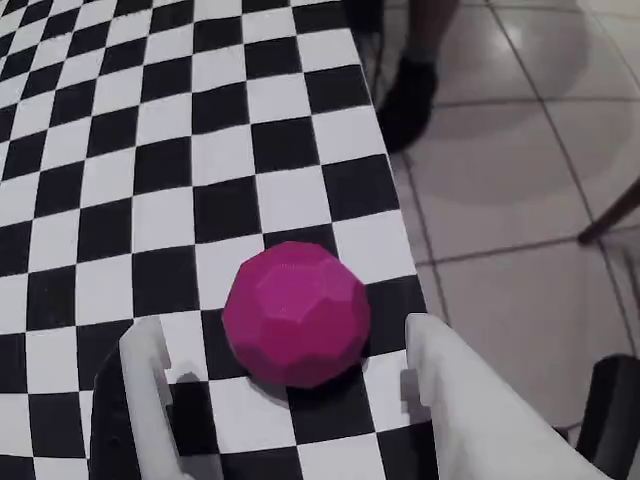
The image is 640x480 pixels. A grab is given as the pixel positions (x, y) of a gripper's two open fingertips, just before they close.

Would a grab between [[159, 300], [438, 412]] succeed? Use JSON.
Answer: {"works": true}

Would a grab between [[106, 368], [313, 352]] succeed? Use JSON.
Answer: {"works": false, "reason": "finger_hits_object"}

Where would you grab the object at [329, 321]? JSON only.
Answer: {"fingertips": [[193, 351], [409, 312]]}

